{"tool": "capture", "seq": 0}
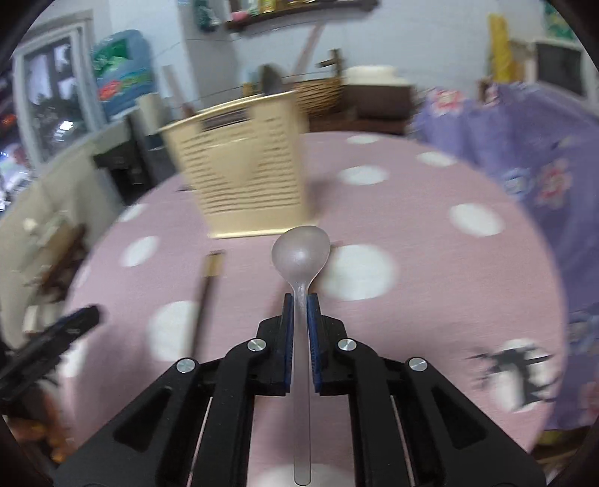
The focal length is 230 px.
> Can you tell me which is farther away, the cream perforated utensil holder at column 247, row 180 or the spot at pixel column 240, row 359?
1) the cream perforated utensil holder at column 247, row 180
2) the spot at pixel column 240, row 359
1
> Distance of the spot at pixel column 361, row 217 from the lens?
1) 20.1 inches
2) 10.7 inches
2
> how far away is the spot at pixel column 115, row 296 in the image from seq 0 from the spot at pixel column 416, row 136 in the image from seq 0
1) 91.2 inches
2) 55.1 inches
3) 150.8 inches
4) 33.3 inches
4
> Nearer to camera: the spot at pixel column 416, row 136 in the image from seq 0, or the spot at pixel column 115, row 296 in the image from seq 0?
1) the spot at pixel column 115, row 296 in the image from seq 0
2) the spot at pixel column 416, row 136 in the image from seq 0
1
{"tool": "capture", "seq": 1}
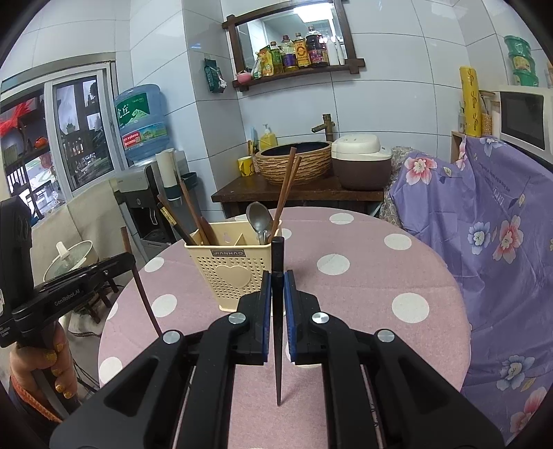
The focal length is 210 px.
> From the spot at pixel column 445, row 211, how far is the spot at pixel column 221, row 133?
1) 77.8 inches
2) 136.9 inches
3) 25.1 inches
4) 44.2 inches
4
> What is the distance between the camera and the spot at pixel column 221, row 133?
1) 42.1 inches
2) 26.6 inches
1
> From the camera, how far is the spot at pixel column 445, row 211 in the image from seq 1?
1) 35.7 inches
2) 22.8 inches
2
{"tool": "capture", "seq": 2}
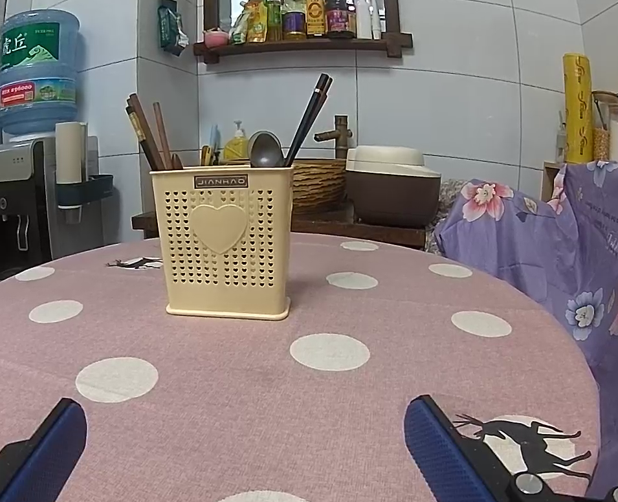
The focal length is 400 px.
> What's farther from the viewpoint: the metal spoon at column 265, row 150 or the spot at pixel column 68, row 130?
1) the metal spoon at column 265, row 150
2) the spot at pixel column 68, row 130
2
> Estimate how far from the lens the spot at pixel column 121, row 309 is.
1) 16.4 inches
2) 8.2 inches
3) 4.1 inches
1
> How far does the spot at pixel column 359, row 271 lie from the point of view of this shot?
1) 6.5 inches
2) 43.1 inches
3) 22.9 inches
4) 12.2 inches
3
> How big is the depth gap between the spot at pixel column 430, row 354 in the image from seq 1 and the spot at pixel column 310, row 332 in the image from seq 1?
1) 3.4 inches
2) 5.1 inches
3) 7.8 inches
2
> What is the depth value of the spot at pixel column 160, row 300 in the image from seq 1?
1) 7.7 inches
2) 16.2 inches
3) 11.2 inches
2
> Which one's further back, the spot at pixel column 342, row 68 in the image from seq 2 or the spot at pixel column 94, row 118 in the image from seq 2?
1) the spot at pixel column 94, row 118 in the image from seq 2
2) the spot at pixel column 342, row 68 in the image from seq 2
2
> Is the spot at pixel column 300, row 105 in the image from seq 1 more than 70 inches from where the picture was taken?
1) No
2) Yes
1
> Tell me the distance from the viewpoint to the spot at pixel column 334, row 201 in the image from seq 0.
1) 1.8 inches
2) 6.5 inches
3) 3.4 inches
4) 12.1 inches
4
